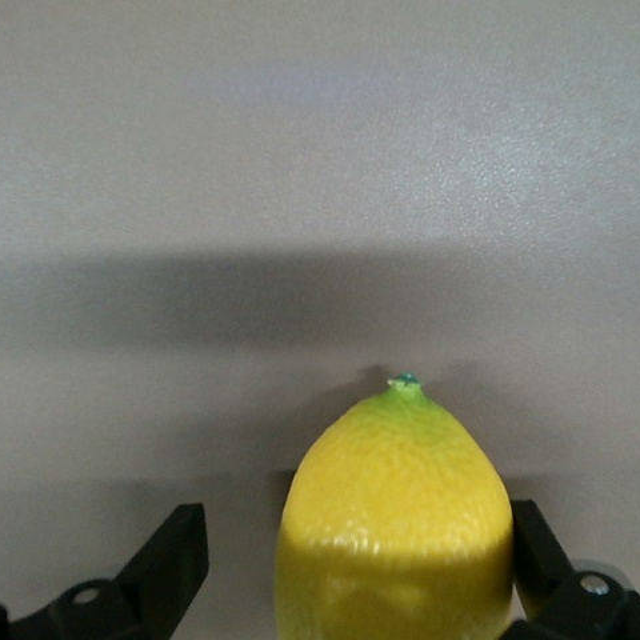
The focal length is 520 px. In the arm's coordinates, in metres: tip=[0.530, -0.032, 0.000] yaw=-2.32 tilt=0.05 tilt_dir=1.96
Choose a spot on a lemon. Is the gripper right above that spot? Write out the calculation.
Lemon: at (394, 543)
Going straight down, the gripper lands at: (358, 509)
Offset right in the picture ~ 0.011 m
Offset up in the picture ~ 0.020 m (as if seen from straight overhead; perspective puts the point's pixel below the landing spot)
Picture right, in the arm's axes = (cos(yaw), sin(yaw)) = (cos(-2.32), sin(-2.32)) = (-0.681, -0.732)
Picture up, in the arm's axes = (-sin(yaw), cos(yaw)) = (0.732, -0.681)
Move = offset right * picture right + offset up * picture up = 0.011 * (-0.681, -0.732) + 0.020 * (0.732, -0.681) = (0.007, -0.022) m
Target = tip + move = (0.530, -0.032) + (0.007, -0.022) = (0.537, -0.054) m
Distance to move = sqrt(0.007**2 + (-0.022)**2) = 0.023 m
Lined up (within 0.02 m)? 0.023 >= 0.02, so no
